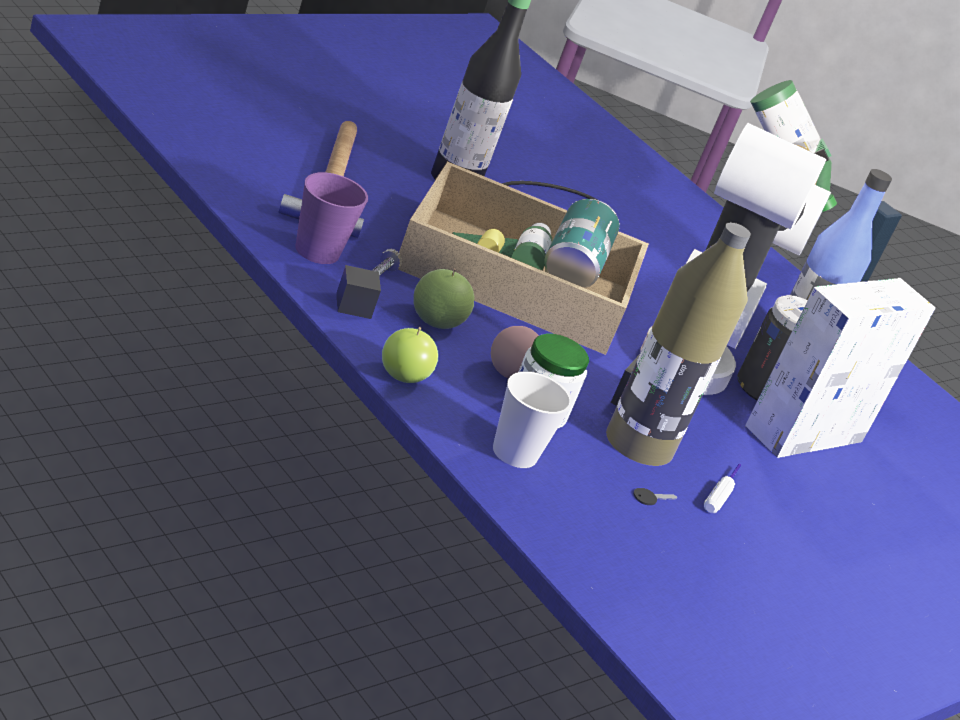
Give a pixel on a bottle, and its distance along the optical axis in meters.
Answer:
(484, 97), 2.460 meters

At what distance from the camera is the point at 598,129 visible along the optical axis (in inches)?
113.42

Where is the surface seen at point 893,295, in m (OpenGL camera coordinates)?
(0.516, 0.080, -2.197)

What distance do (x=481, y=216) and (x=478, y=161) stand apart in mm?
104

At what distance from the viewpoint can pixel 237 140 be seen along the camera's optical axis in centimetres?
245.6

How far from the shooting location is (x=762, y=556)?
2035 mm

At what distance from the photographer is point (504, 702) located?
2.678 m

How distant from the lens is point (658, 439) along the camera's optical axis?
2.094 m

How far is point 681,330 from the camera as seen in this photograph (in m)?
2.018

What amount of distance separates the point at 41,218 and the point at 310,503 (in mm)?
878

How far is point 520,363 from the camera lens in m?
2.135

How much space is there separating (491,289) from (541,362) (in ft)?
0.835

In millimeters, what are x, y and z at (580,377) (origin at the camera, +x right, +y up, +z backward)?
(119, -21, -2077)

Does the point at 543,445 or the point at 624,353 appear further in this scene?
the point at 624,353

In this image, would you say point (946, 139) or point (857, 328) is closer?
point (857, 328)

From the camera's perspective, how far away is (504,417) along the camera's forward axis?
2.002 m

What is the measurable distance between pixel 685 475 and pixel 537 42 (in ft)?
9.220
